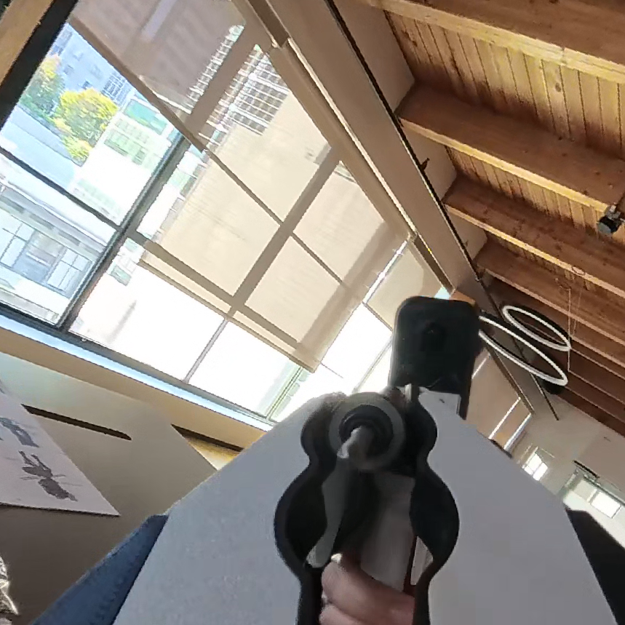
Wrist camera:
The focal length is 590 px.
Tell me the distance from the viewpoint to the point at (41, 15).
3.00 m
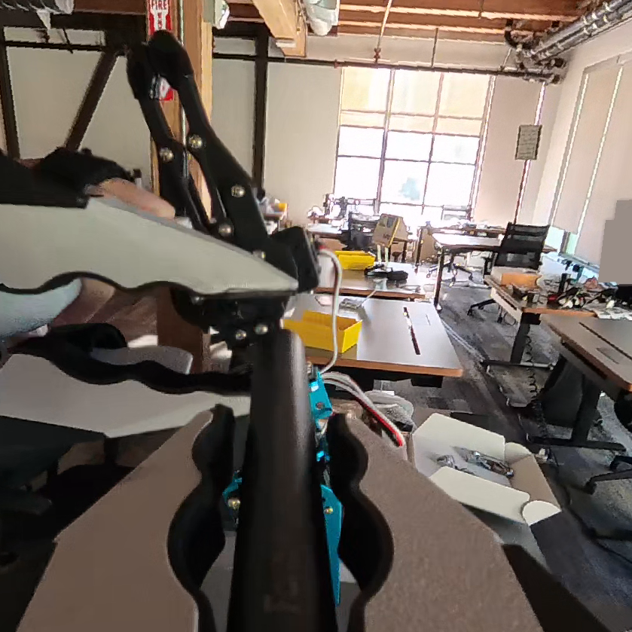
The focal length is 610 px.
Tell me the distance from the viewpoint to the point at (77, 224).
0.19 m
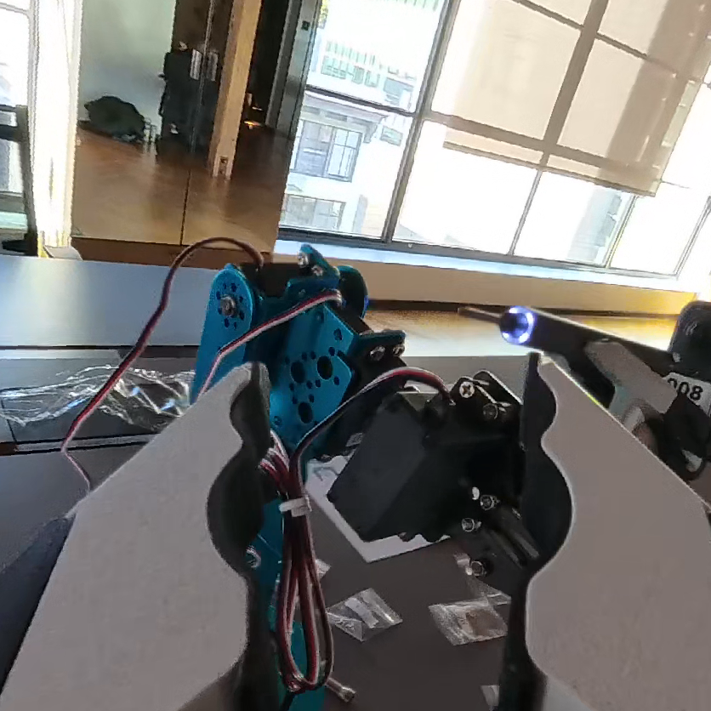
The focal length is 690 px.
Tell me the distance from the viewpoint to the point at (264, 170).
3.36 m
